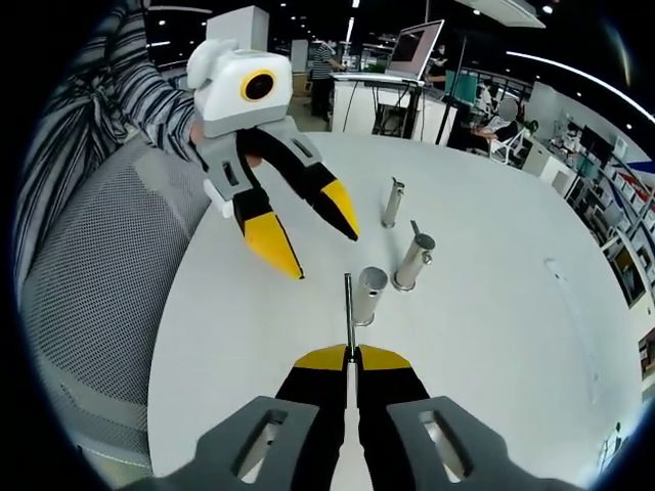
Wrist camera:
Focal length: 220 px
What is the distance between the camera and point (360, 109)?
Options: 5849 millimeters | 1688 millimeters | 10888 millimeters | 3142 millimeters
1688 millimeters
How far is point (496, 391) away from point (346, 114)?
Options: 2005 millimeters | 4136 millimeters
2005 millimeters
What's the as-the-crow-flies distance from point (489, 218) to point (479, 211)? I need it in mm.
24 millimeters
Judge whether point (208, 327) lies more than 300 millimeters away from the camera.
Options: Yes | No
No
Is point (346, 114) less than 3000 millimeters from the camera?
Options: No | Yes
Yes
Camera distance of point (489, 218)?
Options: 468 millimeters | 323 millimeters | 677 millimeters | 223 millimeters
323 millimeters
